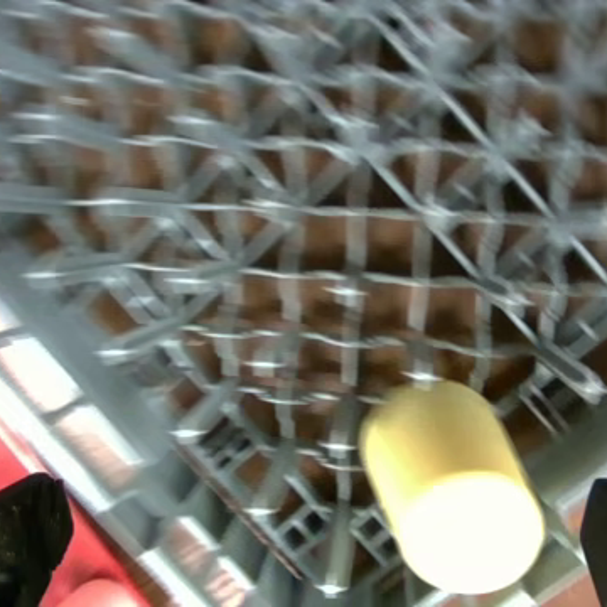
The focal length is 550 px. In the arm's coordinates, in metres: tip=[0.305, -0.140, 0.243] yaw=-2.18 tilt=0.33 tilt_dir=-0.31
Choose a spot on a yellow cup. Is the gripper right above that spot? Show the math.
Yellow cup: pixel (451, 489)
Going straight down, the gripper lands at: (362, 316)
Error right in the image ≈ 0.040 m
Error up in the image ≈ -0.056 m
Image right, in the arm's axes = (cos(yaw), sin(yaw)) = (cos(-2.18), sin(-2.18)) = (-0.572, -0.820)
Image up, in the arm's axes = (-sin(yaw), cos(yaw)) = (0.820, -0.572)
Move = error right × image right + error up × image up = 0.040 × (-0.572, -0.820) + (-0.056) × (0.820, -0.572) = (-0.069, -0.001) m
Target = tip + move = (0.305, -0.140) + (-0.069, -0.001) = (0.236, -0.141) m
Distance to move = √((-0.069)² + (-0.001)²) = 0.069 m
Lined up (within 0.02 m)? 0.069 ≥ 0.02, so no
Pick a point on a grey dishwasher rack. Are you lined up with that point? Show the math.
Grey dishwasher rack: pixel (290, 253)
Going straight down, the gripper lands at: (362, 316)
Error right in the image ≈ -0.044 m
Error up in the image ≈ 0.038 m
Image right, in the arm's axes = (cos(yaw), sin(yaw)) = (cos(-2.18), sin(-2.18)) = (-0.572, -0.820)
Image up, in the arm's axes = (-sin(yaw), cos(yaw)) = (0.820, -0.572)
Move = error right × image right + error up × image up = -0.044 × (-0.572, -0.820) + 0.038 × (0.820, -0.572) = (0.056, 0.014) m
Target = tip + move = (0.305, -0.140) + (0.056, 0.014) = (0.361, -0.126) m
Distance to move = √(0.056² + 0.014²) = 0.058 m
Lined up (within 0.02 m)? 0.058 ≥ 0.02, so no
